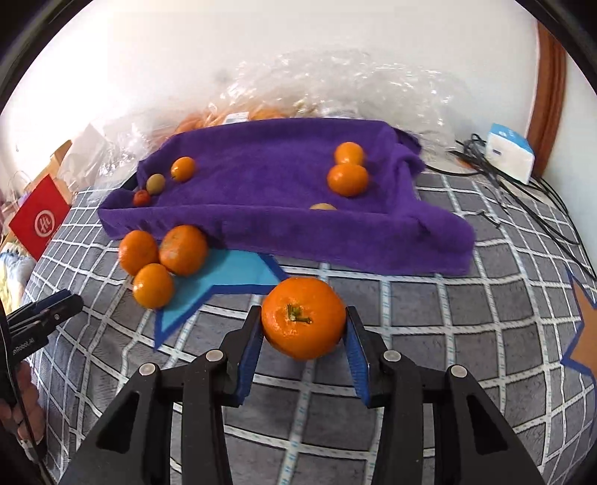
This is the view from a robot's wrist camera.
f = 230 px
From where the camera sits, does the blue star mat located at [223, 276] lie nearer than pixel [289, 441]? no
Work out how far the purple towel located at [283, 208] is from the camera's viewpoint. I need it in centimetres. around 14.9 centimetres
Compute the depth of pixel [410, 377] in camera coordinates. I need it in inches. around 2.5 inches
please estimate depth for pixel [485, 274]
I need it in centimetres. around 13.7 centimetres
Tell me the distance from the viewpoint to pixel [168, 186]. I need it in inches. around 9.9 inches
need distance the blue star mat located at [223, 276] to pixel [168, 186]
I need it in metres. around 0.178 metres
